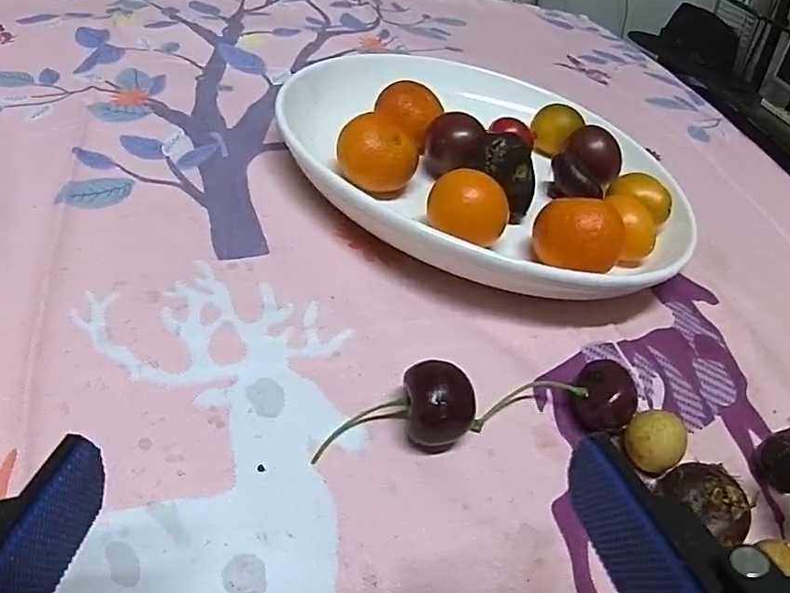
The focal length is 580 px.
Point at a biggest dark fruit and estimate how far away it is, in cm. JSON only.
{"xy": [438, 390], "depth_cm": 18.4}
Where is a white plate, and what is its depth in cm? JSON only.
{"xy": [324, 95], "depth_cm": 34.7}
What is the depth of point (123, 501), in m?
0.159
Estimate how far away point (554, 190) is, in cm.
32.4
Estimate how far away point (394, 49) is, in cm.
47.9
